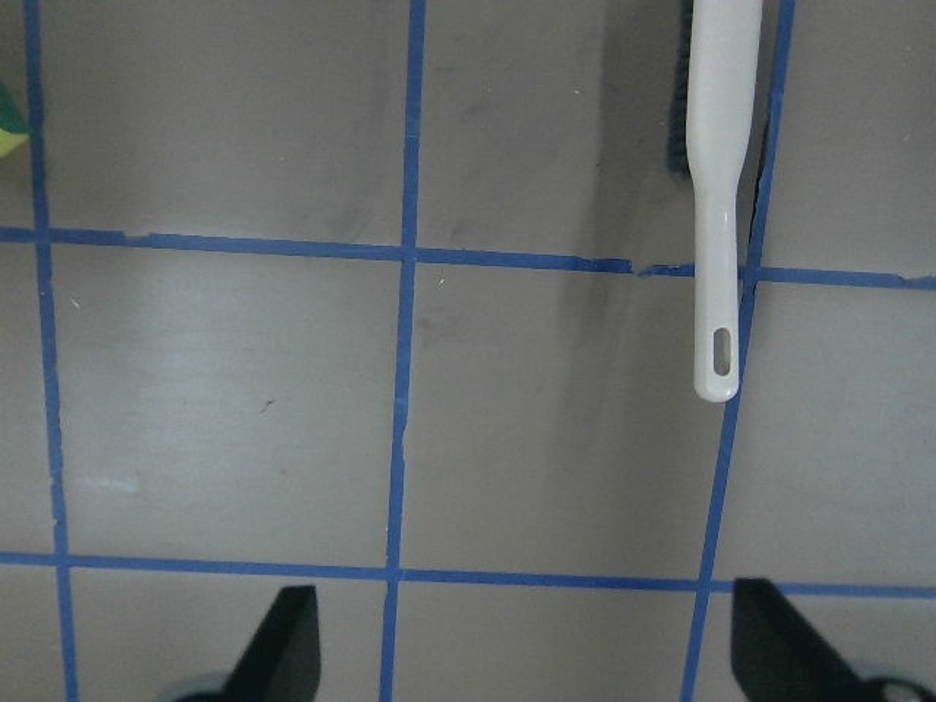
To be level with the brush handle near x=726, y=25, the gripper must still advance 0.245 m.
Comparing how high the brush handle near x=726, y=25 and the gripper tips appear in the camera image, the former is higher.
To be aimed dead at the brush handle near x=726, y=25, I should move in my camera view up.
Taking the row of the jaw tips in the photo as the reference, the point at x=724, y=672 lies below it.
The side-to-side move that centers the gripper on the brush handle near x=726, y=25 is 0.129 m to the right.
